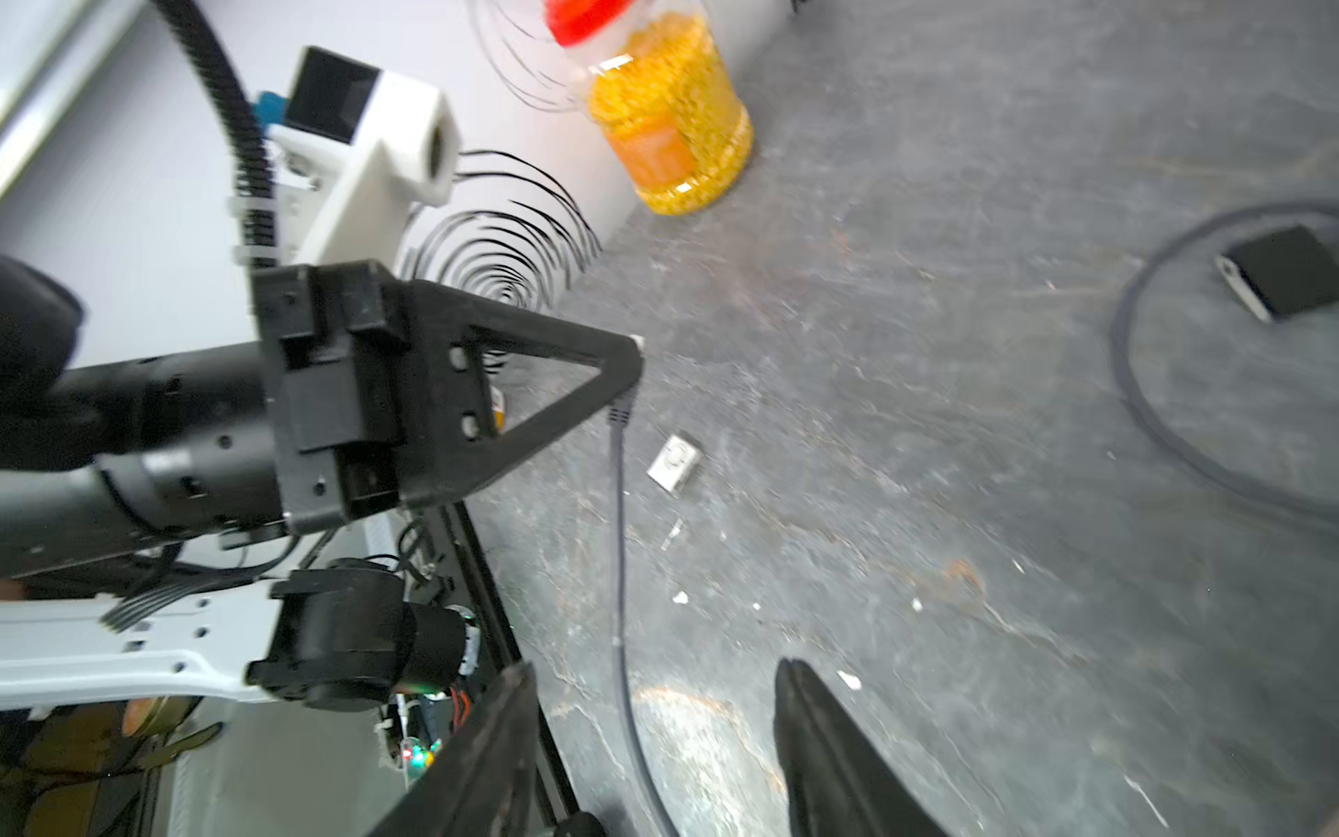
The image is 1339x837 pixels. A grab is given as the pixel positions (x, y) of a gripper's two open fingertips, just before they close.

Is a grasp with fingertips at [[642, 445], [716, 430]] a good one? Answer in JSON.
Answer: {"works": false, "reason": "slips"}

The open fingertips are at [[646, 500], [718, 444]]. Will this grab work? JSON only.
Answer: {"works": true}

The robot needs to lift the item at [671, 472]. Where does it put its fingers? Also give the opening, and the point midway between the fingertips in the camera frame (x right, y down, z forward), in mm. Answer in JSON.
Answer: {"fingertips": [[642, 478], [718, 457]], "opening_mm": 69, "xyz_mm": [18, 38, 376]}

